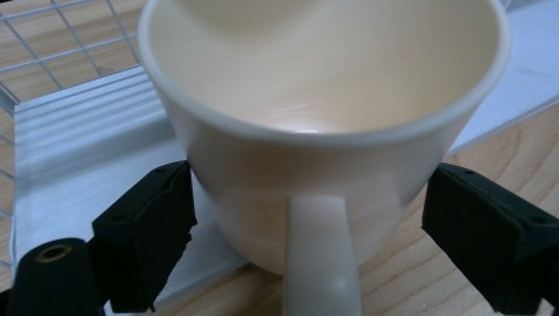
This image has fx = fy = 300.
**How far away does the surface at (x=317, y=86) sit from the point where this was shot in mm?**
Around 143 mm.

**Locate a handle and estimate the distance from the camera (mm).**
(x=321, y=259), 50 mm

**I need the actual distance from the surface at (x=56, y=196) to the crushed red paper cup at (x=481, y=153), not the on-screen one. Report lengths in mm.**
I don't see a crushed red paper cup.

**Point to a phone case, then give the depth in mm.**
The camera can't see the phone case from here.

